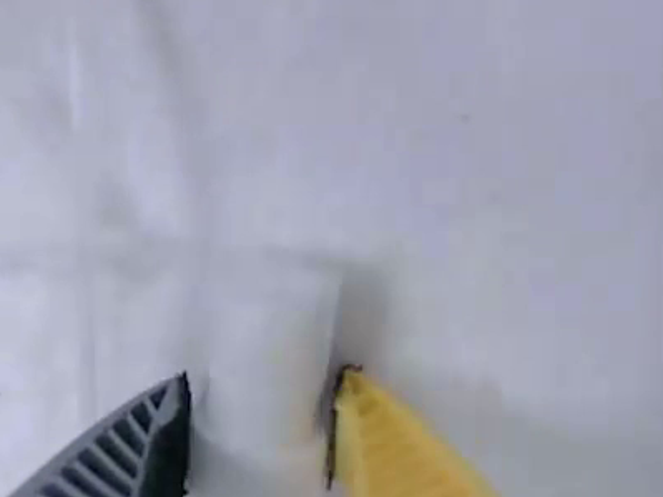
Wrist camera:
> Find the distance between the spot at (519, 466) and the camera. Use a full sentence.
The spot at (519, 466) lies at roughly 150 mm from the camera.
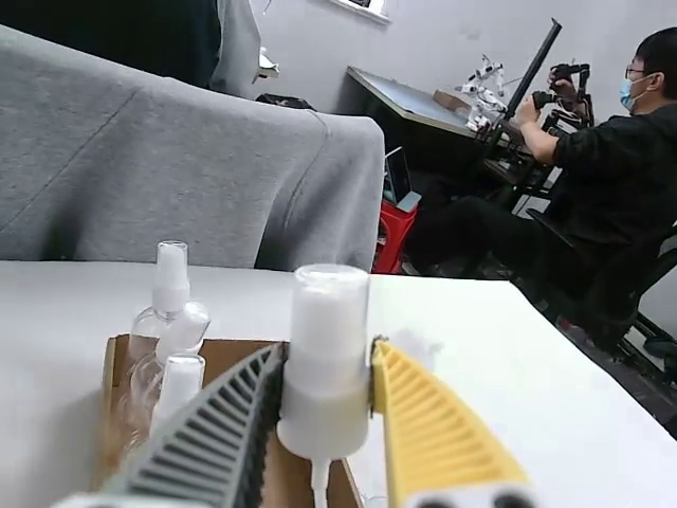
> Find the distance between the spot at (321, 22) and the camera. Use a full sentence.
The spot at (321, 22) lies at roughly 2383 mm from the camera.
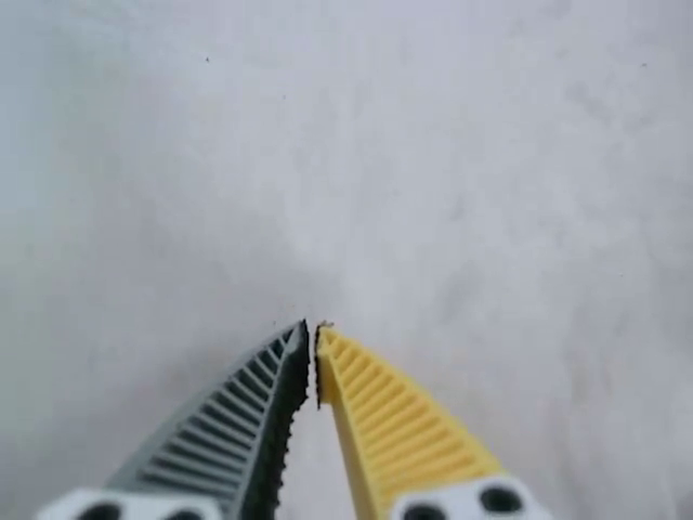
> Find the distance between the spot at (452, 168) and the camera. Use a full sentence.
The spot at (452, 168) lies at roughly 160 mm from the camera.
